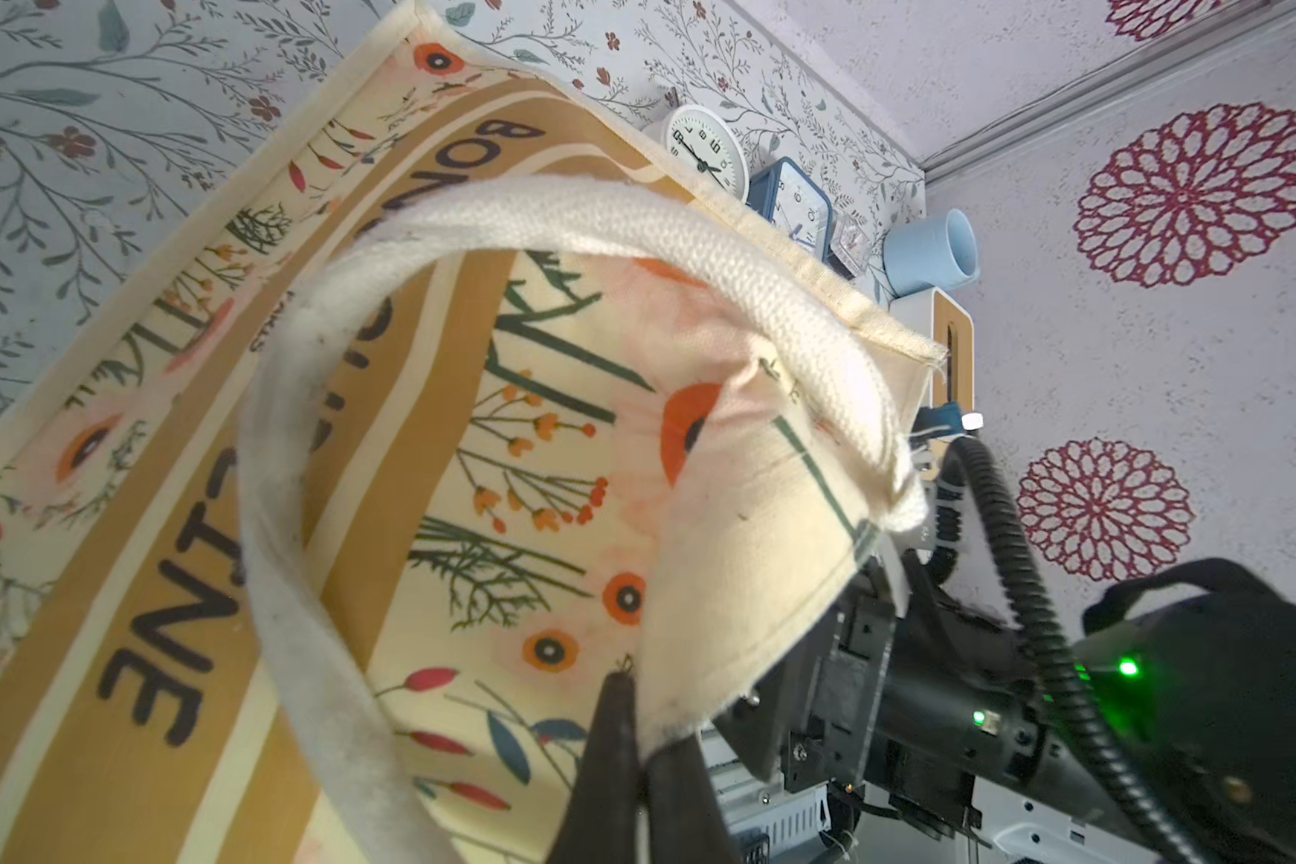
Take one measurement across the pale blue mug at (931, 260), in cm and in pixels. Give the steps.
True size ~ 9.0 cm
Edge pixels: (919, 221), (941, 289)
Apparent size = sqrt((941 - 919)**2 + (289 - 221)**2) = 71 px
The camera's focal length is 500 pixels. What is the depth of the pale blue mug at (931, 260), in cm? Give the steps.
Distance = focal length * true size / apparent size = 500 * 9.0 / 71 = 63.4 cm
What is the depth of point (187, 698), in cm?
13.0
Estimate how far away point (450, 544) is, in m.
0.142
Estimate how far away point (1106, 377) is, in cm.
65.7
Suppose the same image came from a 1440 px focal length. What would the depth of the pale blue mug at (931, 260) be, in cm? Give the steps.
Distance = focal length * true size / apparent size = 1440 * 9.0 / 71 = 182.5 cm
